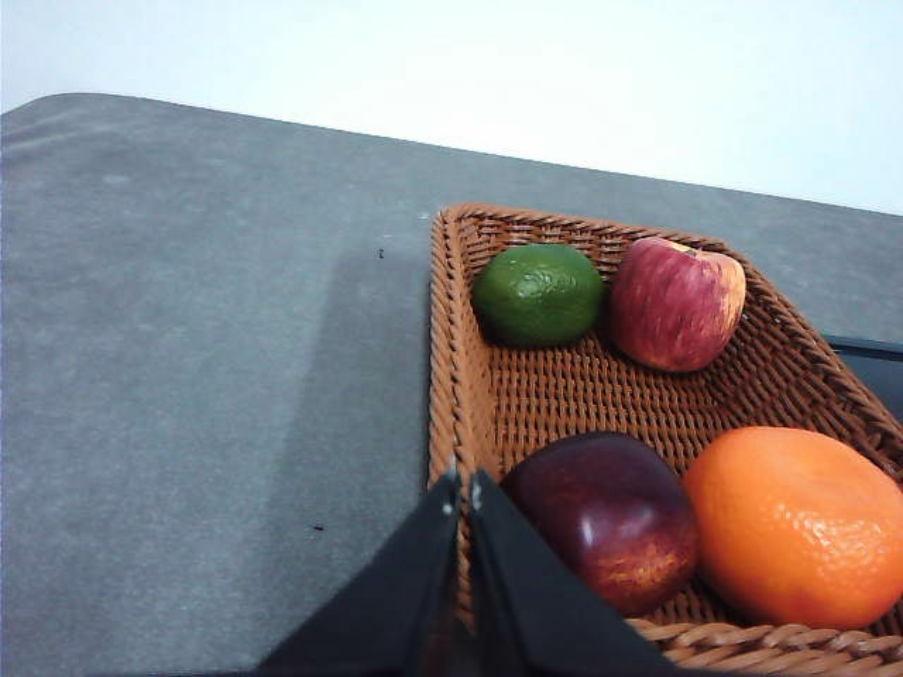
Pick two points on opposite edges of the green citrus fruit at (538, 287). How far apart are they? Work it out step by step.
True size: about 5.7 cm
Edge pixels: (538, 244), (538, 347)
Size in pixels = 347 - 244 = 103 px
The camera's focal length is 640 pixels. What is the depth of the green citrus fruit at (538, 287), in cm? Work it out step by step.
Distance = focal length * true size / size in pixels = 640 * 5.7 / 103 = 35.4 cm
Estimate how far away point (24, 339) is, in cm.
32.3
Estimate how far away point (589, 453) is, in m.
0.21
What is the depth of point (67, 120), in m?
0.59
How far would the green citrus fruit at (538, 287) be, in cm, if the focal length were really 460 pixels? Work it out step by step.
Distance = focal length * true size / size in pixels = 460 * 5.7 / 103 = 25.5 cm
